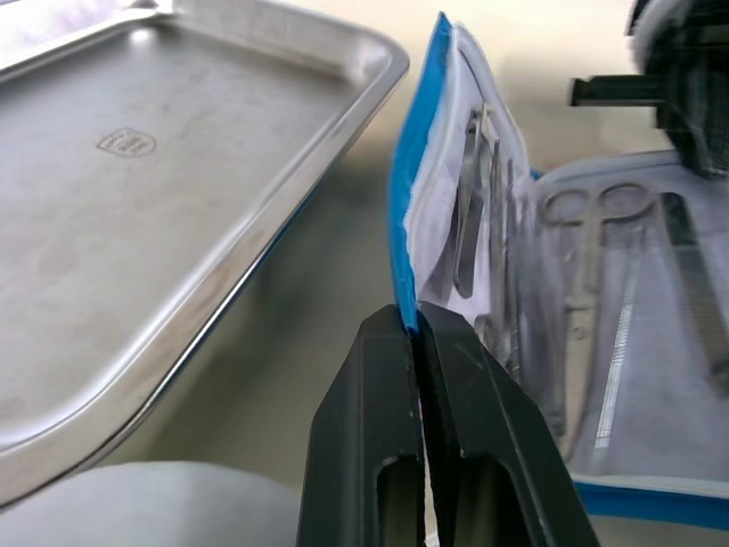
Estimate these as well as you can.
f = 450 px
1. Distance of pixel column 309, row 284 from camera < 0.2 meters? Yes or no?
Yes
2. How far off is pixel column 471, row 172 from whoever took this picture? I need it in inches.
The depth is 5.2 inches.
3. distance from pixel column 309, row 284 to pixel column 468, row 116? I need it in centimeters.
Estimated: 7.8 centimeters.
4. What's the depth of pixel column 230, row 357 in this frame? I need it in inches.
It's about 5.5 inches away.
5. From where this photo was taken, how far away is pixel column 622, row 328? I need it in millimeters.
It's 141 millimeters away.
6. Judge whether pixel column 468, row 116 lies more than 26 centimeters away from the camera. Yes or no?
No
